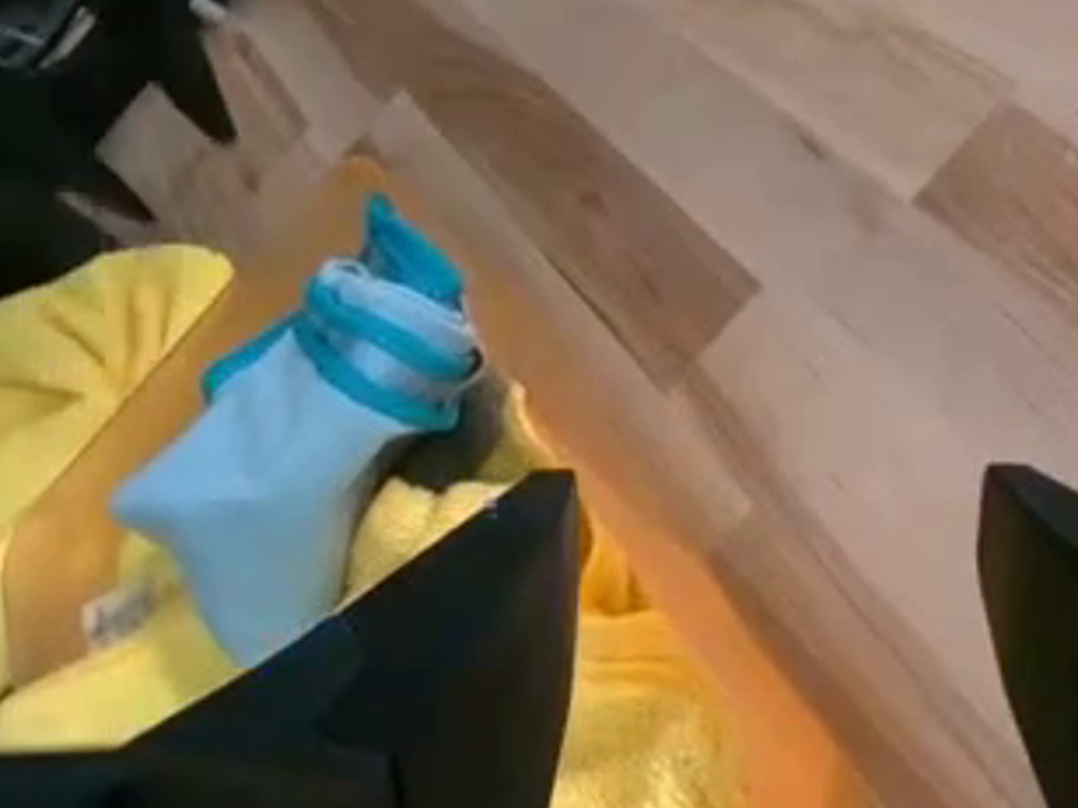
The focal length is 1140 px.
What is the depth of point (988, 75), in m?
0.324
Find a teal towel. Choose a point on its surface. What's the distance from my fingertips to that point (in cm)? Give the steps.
Where the fingertips would meet: at (796, 521), depth ≈ 10.9 cm
Teal towel: at (302, 445), depth ≈ 28.1 cm
Forward = object depth - fingertip depth = 28.1 - 10.9 = 17.2 cm
Right of the fingertips ≈ -10.5 cm
Down from the fingertips ≈ 1.1 cm
Total distance = √(forward² + right² + down²) = √(17.2² + (-10.5)² + 1.1²) = 20.2 cm
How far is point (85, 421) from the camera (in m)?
0.445
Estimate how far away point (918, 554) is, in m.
0.274
